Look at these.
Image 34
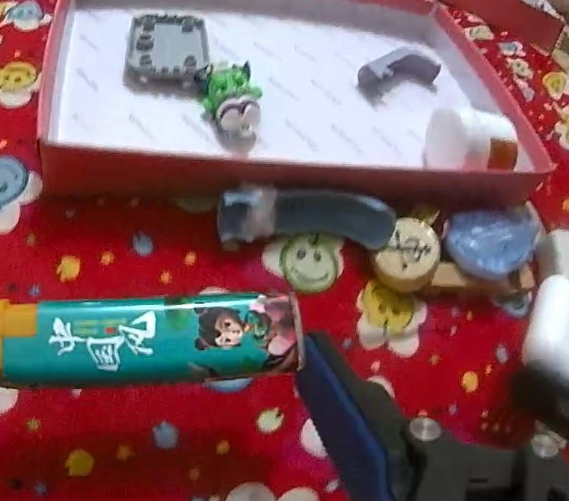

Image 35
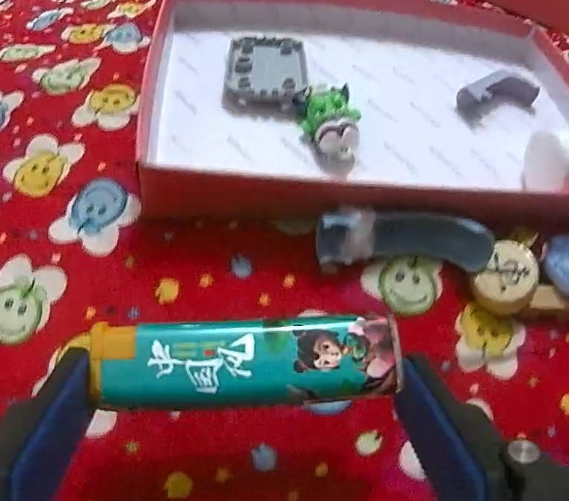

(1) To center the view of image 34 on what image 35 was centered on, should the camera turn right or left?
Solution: Left
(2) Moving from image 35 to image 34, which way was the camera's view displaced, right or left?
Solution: Right
